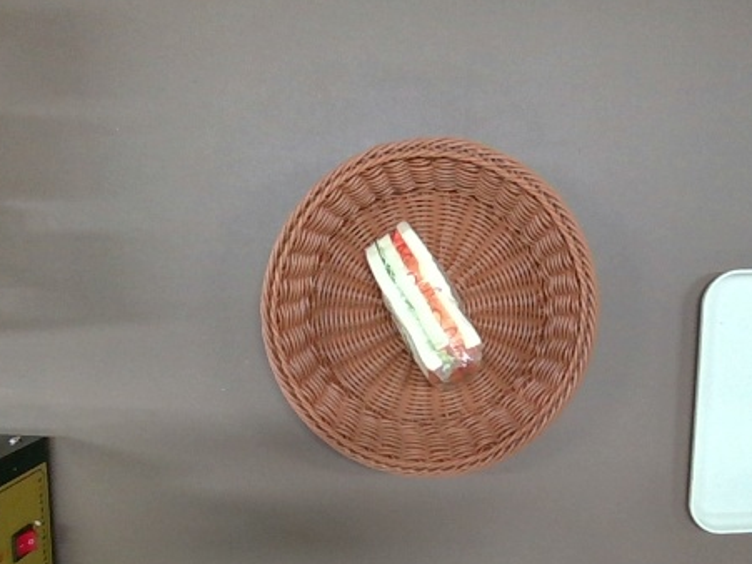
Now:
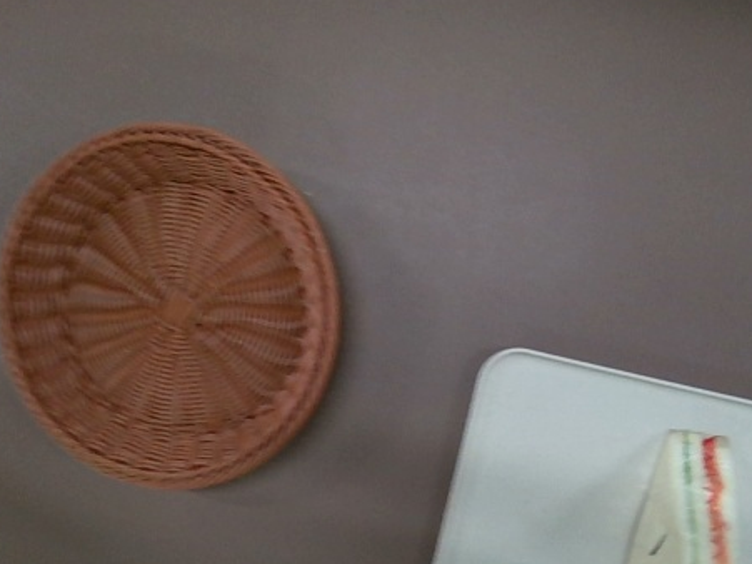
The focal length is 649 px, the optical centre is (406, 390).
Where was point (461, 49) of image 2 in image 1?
[630, 13]
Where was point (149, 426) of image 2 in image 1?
[416, 423]
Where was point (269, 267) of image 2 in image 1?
[503, 251]
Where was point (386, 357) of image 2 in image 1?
[616, 307]
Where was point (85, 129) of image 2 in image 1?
[292, 163]
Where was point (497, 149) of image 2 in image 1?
[679, 98]
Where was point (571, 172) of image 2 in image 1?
[746, 104]
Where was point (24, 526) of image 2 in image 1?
[308, 548]
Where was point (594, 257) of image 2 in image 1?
out of view
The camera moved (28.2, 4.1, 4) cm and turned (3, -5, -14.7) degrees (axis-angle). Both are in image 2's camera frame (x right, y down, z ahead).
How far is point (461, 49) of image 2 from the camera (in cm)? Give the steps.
In image 1: (630, 13)
Lens distortion: small
Corrected for the turn = (630, 13) rotated by (-3, 5, 14.7) degrees = (775, 119)
Shift in x = 775 - 461 = 314 px
Pixels from centre = 775 - 406 = 369 px
Depth = (focal length * move right - pixels from centre * move ahead) / shift = (649 * 28.2 - 369 * 4) / 314 = (18301.8 - 1476) / 314 = 16825.8 / 314 = 53.6 cm
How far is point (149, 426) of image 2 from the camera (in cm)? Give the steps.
In image 1: (416, 423)
Lens distortion: small
Corrected for the turn = (416, 423) rotated by (-3, 5, 14.7) degrees = (459, 466)
Shift in x = 459 - 149 = 310 px
Pixels from centre = 459 - 406 = 53 px
Depth = (focal length * move right - pixels from centre * move ahead) / shift = (649 * 28.2 - 53 * 4) / 310 = (18301.8 - 212) / 310 = 18089.8 / 310 = 58.4 cm
